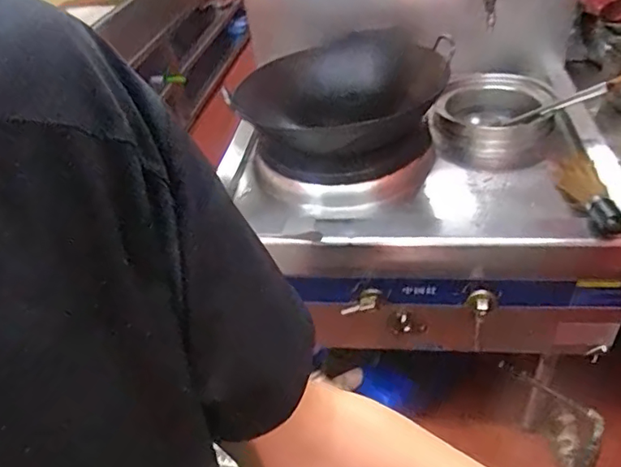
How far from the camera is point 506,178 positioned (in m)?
1.24

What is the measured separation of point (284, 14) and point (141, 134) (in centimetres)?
152.3

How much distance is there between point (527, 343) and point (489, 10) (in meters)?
0.77

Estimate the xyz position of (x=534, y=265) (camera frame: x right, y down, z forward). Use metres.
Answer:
(0.433, 0.063, 1.051)

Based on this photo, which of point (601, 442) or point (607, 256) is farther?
point (601, 442)

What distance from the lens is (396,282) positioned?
110.6 cm

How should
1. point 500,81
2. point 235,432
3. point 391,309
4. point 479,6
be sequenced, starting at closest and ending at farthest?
point 235,432 < point 391,309 < point 479,6 < point 500,81

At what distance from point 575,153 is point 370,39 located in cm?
57.0

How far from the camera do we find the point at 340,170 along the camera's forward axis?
115.6cm

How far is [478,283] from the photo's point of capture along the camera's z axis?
1.05 m

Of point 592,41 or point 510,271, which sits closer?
point 510,271

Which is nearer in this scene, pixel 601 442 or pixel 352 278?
pixel 352 278

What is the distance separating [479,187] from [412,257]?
335 mm

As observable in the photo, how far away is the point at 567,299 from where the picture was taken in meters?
1.08

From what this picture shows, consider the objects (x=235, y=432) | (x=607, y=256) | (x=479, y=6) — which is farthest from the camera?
(x=479, y=6)

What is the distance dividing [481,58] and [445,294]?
693 millimetres

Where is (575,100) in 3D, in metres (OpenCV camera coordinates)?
(0.587, -0.294, 1.203)

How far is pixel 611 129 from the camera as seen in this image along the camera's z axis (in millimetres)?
1191

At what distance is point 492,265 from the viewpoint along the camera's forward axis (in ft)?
3.43

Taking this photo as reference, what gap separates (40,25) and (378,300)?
3.170 feet

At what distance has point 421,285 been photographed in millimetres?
1097

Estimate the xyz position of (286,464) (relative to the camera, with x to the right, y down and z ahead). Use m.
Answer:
(-0.015, 0.146, 0.346)

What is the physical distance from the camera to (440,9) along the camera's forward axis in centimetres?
138.5
